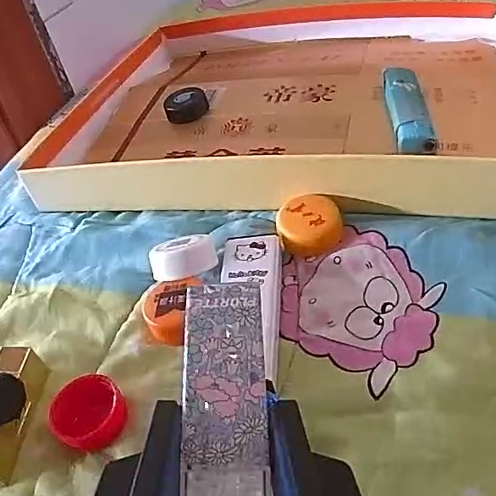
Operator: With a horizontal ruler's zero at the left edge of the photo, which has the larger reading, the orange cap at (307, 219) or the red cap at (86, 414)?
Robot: The orange cap
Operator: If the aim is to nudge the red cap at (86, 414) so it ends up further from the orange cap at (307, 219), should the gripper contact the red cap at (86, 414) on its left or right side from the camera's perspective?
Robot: Right
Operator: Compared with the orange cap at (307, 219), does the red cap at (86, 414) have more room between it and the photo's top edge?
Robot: Yes
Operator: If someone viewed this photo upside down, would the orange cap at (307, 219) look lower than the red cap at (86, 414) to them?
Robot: Yes
